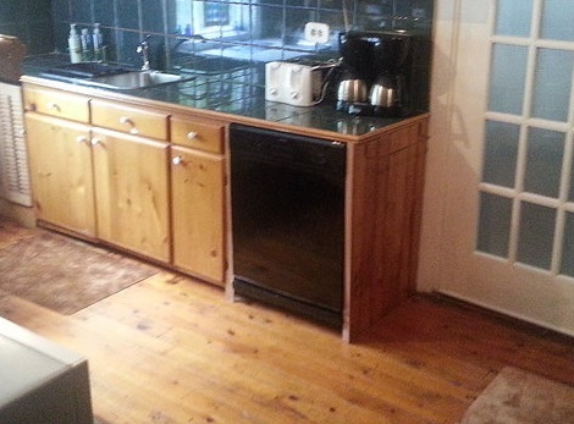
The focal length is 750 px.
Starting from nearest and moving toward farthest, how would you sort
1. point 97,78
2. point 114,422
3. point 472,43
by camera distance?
point 114,422 < point 472,43 < point 97,78

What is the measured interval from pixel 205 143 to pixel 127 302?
81 cm

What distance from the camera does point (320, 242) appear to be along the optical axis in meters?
3.02

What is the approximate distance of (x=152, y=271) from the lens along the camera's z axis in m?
3.68

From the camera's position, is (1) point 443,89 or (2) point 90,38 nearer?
(1) point 443,89

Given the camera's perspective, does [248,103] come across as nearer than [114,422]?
No

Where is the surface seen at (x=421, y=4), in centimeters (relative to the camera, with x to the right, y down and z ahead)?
(57, -87, 310)

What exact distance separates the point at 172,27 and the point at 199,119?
99 cm

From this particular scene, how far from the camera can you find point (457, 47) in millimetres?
3081

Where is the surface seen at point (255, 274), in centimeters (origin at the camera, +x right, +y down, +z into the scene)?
(-14, 27, 327)

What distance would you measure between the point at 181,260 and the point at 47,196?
99cm

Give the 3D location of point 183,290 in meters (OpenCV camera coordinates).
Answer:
(-0.48, 0.36, 3.51)

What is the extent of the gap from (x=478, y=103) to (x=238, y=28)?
1.27 meters

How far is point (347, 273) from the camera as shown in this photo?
2996mm

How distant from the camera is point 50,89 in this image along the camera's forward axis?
3765mm

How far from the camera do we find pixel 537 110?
296 centimetres

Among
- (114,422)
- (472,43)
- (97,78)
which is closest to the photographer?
(114,422)

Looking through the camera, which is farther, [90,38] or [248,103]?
[90,38]

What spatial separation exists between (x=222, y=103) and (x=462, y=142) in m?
1.06

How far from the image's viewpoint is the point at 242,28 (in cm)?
366

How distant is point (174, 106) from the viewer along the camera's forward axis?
10.7ft

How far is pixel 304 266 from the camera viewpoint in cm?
312

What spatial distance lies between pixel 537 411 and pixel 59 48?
3.45 m
